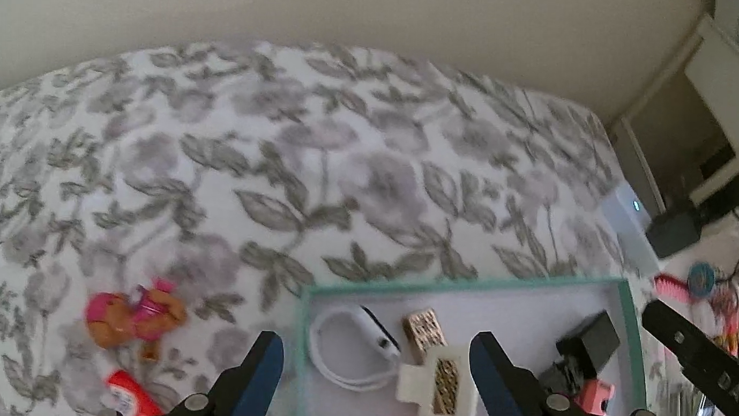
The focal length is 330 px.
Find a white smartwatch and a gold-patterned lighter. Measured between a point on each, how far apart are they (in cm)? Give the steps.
White smartwatch: pixel (355, 353), depth: about 21.3 cm
Gold-patterned lighter: pixel (424, 329), depth: about 21.3 cm
Gap across the image: about 4.9 cm
Depth gap = 21.3 - 21.3 = 0.0 cm
Straight-line distance = sqrt(gap across the image^2 + depth gap^2) = sqrt(4.9^2 + 0.0^2) = 4.9 cm
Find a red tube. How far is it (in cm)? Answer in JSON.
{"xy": [129, 396], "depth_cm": 15.6}
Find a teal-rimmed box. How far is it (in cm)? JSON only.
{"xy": [301, 397], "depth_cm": 17.3}
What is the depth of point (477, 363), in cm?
10.1
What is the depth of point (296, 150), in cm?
25.6
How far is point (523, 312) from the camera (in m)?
0.247
